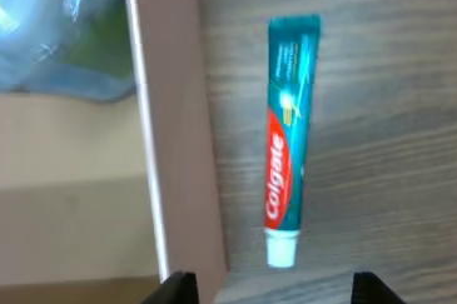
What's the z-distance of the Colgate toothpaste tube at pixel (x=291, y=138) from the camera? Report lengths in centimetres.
Roughly 24.2 centimetres.
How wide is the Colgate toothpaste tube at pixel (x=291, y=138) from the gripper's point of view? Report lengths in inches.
Just about 0.9 inches.
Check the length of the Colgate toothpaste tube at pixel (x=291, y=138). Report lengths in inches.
Somewhere around 6.0 inches.
